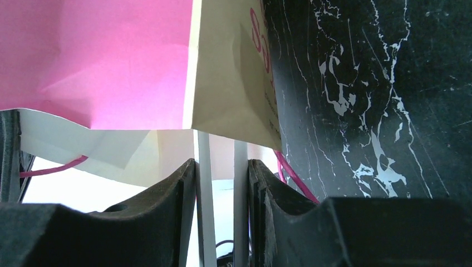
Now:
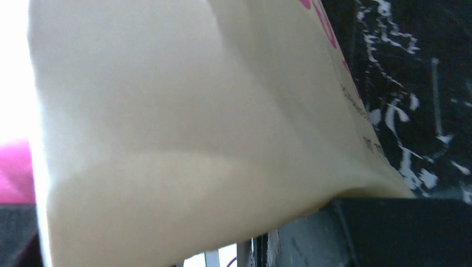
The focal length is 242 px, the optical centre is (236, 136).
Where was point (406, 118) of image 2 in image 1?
[338, 62]
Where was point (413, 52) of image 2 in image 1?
[338, 17]
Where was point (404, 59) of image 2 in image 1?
[335, 22]
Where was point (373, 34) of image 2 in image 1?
[319, 10]
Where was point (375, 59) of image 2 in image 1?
[321, 27]
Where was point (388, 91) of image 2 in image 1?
[329, 47]
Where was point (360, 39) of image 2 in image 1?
[312, 15]
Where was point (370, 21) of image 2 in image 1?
[317, 2]
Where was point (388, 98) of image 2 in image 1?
[329, 51]
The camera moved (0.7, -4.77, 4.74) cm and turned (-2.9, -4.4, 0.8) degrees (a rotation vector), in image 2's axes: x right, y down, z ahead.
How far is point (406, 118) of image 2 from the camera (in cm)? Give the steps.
Match in image 1: (338, 62)
Lens distortion: small
With the camera's turn undone = (338, 62) rotated by (2.9, 4.4, -0.8) degrees = (362, 44)
Disparity in y = 44 - 118 = -74 px
Pixels from centre = 44 - 136 = -92 px
Depth = (focal length × move down - pixels from centre × move ahead) / disparity = (242 × (-4.77) - (-92) × 4.74) / (-74) = (-1154.34 - (-436.08)) / (-74) = -718.26 / (-74) = 9.7 cm
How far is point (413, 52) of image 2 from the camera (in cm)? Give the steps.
Match in image 1: (338, 17)
Lens distortion: small
With the camera's turn undone = (338, 17) rotated by (2.9, 4.4, -0.8) degrees = (362, -5)
Disparity in y = -5 - 52 = -57 px
Pixels from centre = -5 - 136 = -141 px
Depth = (focal length × move down - pixels from centre × move ahead) / disparity = (242 × (-4.77) - (-141) × 4.74) / (-57) = (-1154.34 - (-668.34)) / (-57) = -486 / (-57) = 8.5 cm
